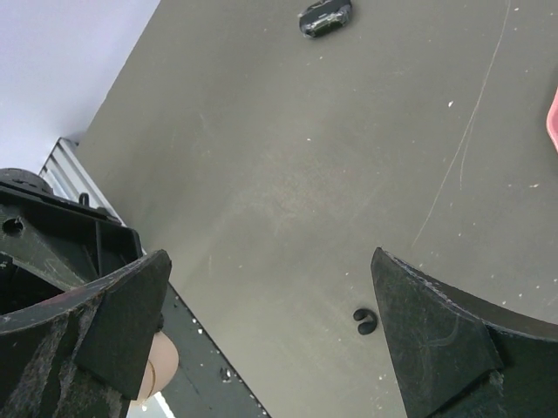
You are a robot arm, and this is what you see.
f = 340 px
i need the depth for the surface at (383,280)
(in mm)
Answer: 135 millimetres
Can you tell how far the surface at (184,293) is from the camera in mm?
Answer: 488 millimetres
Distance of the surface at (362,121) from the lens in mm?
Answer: 396 millimetres
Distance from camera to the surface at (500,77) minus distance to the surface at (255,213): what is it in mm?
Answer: -114 millimetres
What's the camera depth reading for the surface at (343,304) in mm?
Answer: 380 millimetres
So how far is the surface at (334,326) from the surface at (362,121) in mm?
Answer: 236 millimetres
